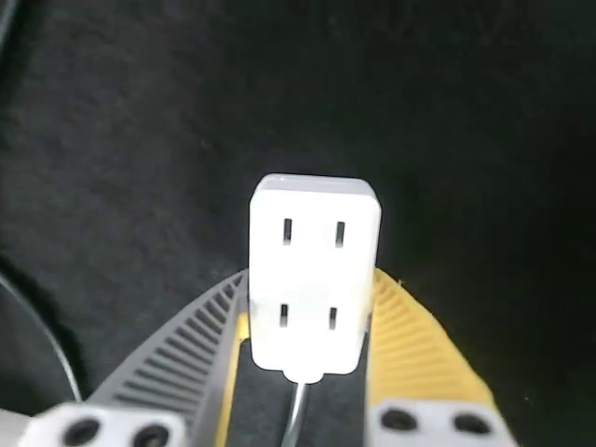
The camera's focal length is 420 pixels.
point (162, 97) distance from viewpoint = 11 centimetres.
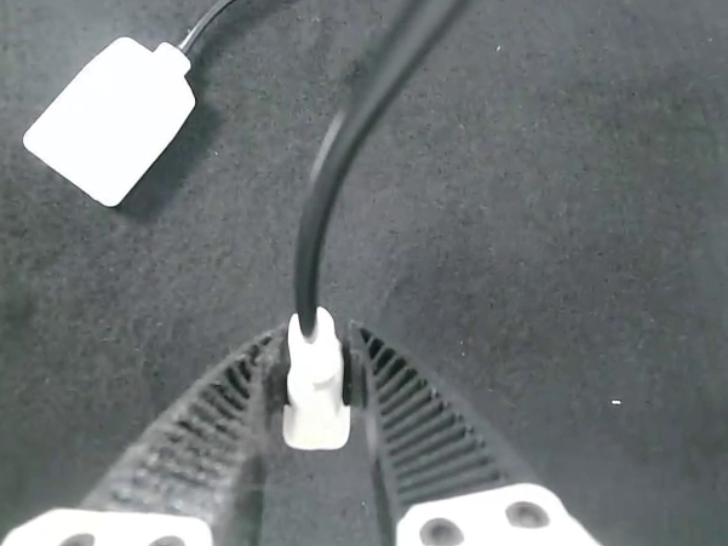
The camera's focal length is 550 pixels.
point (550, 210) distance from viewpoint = 19 centimetres.
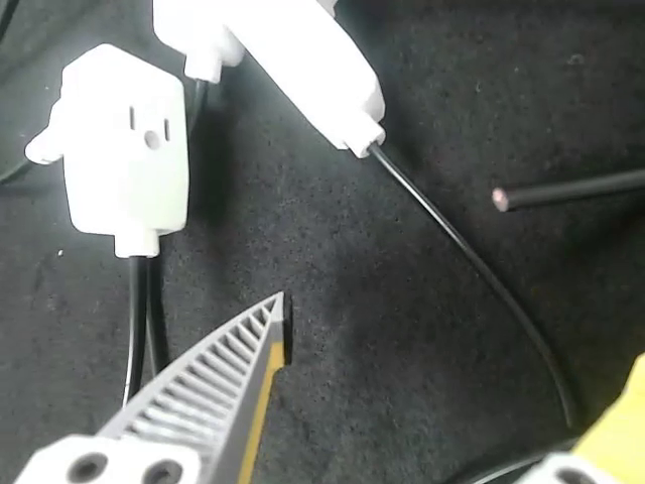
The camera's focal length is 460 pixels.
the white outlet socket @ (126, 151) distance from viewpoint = 12 centimetres.
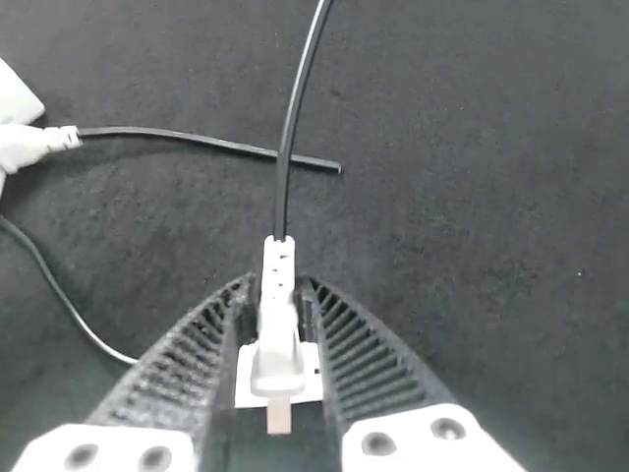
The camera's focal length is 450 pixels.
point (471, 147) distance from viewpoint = 22 centimetres.
